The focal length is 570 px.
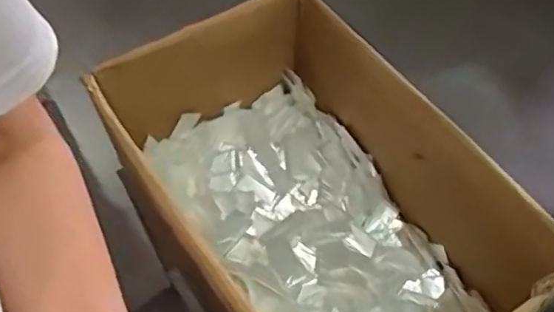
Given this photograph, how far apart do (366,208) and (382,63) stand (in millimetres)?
238

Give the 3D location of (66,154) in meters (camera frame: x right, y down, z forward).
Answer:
(-0.133, 0.000, 0.387)

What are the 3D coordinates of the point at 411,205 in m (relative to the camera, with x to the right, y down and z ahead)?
(0.187, 0.069, 0.779)

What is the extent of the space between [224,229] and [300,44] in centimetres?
27.9

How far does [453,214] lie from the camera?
2.294ft

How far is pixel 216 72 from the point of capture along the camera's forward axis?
0.805 metres

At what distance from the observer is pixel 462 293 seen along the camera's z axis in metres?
0.731

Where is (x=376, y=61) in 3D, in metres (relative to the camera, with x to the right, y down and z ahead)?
(0.119, -0.110, 0.680)

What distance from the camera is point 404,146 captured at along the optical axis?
715mm

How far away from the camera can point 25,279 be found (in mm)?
352

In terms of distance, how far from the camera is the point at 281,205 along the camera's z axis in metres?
0.796

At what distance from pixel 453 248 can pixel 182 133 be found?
1.315 ft

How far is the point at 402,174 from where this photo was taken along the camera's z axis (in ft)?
2.475

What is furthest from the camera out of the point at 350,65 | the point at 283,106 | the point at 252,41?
the point at 283,106

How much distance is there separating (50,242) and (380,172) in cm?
53.7

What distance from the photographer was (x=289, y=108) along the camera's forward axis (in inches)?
34.78

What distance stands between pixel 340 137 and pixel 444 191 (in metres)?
0.202

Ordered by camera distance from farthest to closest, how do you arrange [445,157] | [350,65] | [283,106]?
[283,106]
[350,65]
[445,157]

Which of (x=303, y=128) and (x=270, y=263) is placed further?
(x=303, y=128)

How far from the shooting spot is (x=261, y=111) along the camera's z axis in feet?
2.905

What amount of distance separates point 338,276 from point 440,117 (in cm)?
24.6

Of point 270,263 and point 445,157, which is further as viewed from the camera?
point 270,263

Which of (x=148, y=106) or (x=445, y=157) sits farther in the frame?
(x=148, y=106)
